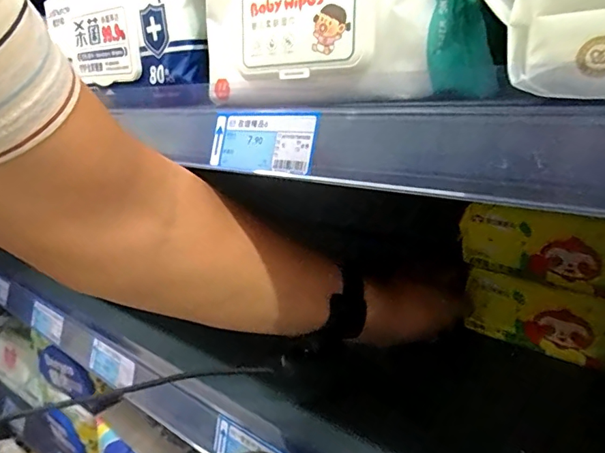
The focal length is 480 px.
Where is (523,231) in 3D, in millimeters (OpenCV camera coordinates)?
(199, 4, 471)

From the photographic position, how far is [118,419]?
23.85 inches

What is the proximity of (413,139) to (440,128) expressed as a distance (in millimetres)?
14

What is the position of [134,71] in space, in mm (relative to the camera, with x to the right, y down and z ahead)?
(-137, -126, 368)

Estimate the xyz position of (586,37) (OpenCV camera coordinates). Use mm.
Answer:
(109, -74, 197)

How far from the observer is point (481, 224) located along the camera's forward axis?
0.495 m

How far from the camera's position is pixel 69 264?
0.255 meters

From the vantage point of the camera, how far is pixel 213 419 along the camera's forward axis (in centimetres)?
40.8

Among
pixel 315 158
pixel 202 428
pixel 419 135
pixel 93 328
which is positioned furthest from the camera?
pixel 93 328

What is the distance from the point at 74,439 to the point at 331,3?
66.6 cm

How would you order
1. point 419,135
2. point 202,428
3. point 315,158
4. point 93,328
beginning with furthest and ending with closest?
1. point 93,328
2. point 202,428
3. point 315,158
4. point 419,135

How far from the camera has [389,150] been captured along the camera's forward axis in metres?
0.247

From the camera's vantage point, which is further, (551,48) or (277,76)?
(277,76)

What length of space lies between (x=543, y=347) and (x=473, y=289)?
3.04 inches

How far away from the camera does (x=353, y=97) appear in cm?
26.7

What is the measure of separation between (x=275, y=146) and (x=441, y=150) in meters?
0.100

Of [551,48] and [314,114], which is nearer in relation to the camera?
[551,48]

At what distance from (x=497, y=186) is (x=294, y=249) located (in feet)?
0.595

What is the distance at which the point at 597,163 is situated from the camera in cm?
19.7

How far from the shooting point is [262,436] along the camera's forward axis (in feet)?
1.256

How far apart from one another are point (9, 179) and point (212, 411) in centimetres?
27.9

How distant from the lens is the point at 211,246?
315 mm

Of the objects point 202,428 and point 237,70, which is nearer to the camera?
point 237,70
